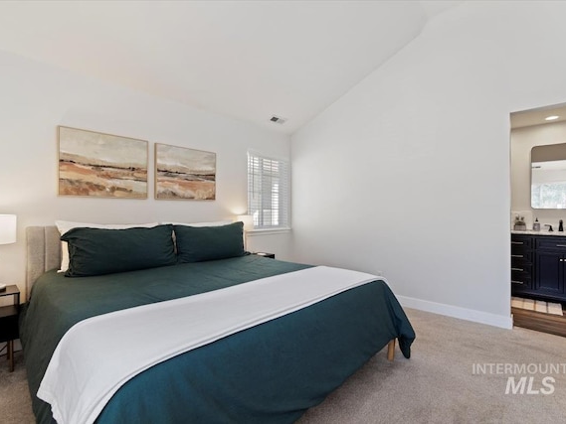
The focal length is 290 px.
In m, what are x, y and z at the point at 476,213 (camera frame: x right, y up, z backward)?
(2.07, -0.02, -3.11)

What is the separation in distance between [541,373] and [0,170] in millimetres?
4450

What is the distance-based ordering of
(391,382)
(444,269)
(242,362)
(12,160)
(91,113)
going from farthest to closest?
1. (444,269)
2. (91,113)
3. (12,160)
4. (391,382)
5. (242,362)

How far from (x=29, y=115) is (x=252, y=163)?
2.57 metres

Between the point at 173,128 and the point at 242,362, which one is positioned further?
the point at 173,128

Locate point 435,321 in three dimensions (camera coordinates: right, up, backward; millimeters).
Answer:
(1620, -1168, -3099)

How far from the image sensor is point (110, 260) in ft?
7.35

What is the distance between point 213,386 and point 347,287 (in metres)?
1.10

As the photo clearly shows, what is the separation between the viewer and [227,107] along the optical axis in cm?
371

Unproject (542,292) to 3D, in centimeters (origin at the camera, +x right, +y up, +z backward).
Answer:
(324, -101, -367)

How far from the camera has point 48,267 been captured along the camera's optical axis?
2.40m

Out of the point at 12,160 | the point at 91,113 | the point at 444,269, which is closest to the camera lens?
the point at 12,160

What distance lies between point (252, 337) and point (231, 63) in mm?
2797

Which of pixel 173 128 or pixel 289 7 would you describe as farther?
pixel 173 128

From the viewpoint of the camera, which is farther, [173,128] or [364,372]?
[173,128]

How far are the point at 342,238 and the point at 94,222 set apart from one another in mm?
3082

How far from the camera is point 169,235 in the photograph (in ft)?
8.89

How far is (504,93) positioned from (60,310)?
161 inches

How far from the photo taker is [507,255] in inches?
116

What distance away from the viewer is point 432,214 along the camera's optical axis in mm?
3395

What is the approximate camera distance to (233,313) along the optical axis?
54.4 inches

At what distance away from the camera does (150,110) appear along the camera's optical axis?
3159mm

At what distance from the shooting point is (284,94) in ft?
12.3
